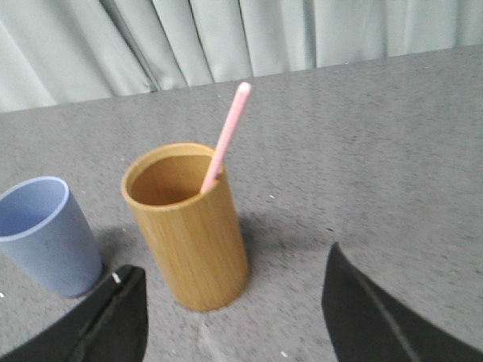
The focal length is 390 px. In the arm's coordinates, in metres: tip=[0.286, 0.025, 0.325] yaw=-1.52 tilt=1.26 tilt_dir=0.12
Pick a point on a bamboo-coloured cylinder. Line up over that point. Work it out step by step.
Bamboo-coloured cylinder: at (189, 228)
Where the gripper would land: below the image
Gap right in the image: about -0.054 m
Gap up in the image: about 0.134 m
Image right, in the arm's axes = (cos(yaw), sin(yaw)) = (cos(-1.52), sin(-1.52)) = (0.051, -0.999)
Image up, in the arm's axes = (-sin(yaw), cos(yaw)) = (0.999, 0.051)
Move = gap right * image right + gap up * image up = -0.054 * (0.051, -0.999) + 0.134 * (0.999, 0.051) = (0.131, 0.061) m
New position = tip + move = (0.286, 0.025) + (0.131, 0.061) = (0.417, 0.086) m
Length of the move = sqrt(0.131^2 + 0.061^2) = 0.145 m
Lined up to begin with (within 0.02 m)? 0.145 >= 0.02, so no
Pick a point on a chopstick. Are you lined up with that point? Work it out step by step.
Chopstick: at (225, 138)
Where the gripper would land: below the image
Gap right in the image: about -0.011 m
Gap up in the image: about 0.149 m
Image right, in the arm's axes = (cos(yaw), sin(yaw)) = (cos(-1.52), sin(-1.52)) = (0.051, -0.999)
Image up, in the arm's axes = (-sin(yaw), cos(yaw)) = (0.999, 0.051)
Move = gap right * image right + gap up * image up = -0.011 * (0.051, -0.999) + 0.149 * (0.999, 0.051) = (0.148, 0.019) m
New position = tip + move = (0.286, 0.025) + (0.148, 0.019) = (0.434, 0.044) m
Length of the move = sqrt(0.148^2 + 0.019^2) = 0.149 m
Lined up (within 0.02 m)? 0.149 >= 0.02, so no
